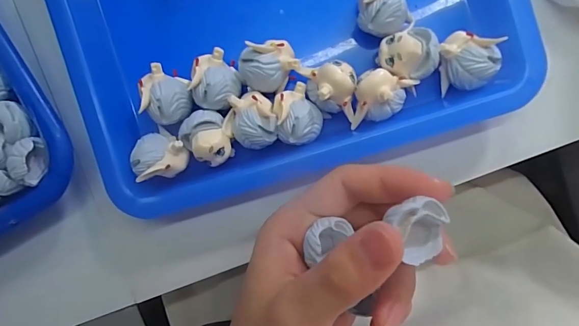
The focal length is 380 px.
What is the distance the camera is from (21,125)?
193 mm

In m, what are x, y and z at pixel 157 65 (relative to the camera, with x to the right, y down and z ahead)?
(-0.067, -0.049, 0.194)

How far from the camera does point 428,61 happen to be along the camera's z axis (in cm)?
18.1

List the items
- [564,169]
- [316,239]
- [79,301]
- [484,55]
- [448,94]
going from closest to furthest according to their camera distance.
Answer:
[316,239]
[484,55]
[448,94]
[79,301]
[564,169]

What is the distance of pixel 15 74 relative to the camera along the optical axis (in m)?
0.193

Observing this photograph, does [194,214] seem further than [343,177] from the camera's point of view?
Yes

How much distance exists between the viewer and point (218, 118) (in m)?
0.191

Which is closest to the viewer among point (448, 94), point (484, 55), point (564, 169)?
point (484, 55)

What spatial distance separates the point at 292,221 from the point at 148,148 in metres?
0.084

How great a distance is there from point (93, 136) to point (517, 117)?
21.9 centimetres

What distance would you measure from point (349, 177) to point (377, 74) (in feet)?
0.182

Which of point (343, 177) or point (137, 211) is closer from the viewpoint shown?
point (343, 177)

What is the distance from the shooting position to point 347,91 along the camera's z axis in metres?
0.182

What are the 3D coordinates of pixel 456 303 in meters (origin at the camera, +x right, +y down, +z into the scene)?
(0.095, 0.080, 0.217)

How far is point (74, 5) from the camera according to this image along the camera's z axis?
0.197 m

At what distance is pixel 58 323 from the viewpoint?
9.21 inches

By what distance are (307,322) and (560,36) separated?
19.2cm

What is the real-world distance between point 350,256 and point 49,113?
0.165 metres

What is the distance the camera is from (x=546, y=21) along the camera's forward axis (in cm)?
19.8

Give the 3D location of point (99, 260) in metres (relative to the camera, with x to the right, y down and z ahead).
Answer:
(-0.111, 0.057, 0.224)

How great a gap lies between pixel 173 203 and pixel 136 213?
0.019 m

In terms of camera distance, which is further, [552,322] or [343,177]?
[552,322]

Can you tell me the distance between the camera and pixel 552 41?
0.199 metres
